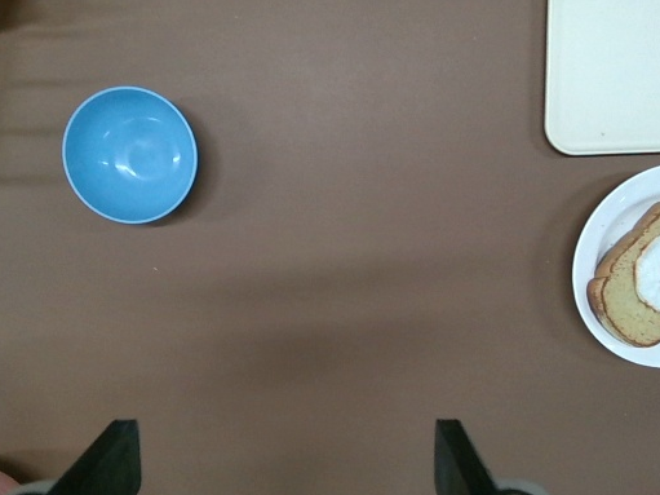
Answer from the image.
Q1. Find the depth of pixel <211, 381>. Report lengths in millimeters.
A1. 580 millimeters

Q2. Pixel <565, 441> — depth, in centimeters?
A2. 59.4 centimeters

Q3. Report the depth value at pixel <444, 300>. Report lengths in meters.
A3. 0.567 meters

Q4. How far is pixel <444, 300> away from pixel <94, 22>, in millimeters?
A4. 484 millimeters

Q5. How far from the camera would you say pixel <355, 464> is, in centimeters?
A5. 59.6 centimeters

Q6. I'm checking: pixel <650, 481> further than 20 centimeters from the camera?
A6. yes

